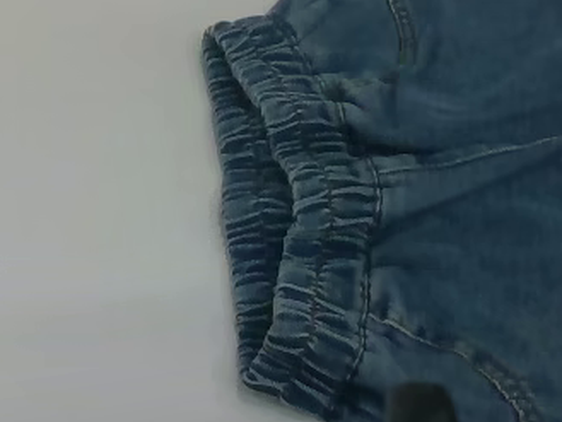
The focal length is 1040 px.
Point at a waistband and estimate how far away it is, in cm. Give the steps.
Location: (292, 234)
Opposite edges: (224, 225), (380, 206)
Size in pixels = sqrt((380 - 224)**2 + (225 - 206)**2) = 157 px
Physical size ~ 7.7 cm
Distance from the camera = focal length * physical size / size in pixels = 1040 * 7.7 / 157 = 51.0 cm
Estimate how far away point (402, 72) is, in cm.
56.8
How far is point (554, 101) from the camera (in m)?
0.565
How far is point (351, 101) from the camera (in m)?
0.550
